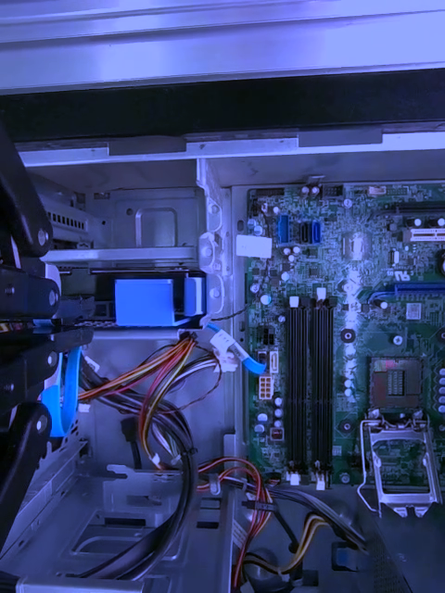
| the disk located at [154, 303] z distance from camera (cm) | 16.3 |
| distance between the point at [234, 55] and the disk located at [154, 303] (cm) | 10.3 |
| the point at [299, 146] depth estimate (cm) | 14.5 |
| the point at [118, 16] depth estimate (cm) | 13.7 |
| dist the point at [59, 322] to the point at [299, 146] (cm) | 11.6 |
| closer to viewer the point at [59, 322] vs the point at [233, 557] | point at [59, 322] |
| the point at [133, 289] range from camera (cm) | 16.4 |
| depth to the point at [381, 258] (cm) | 29.0 |
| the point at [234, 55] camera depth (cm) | 13.6 |
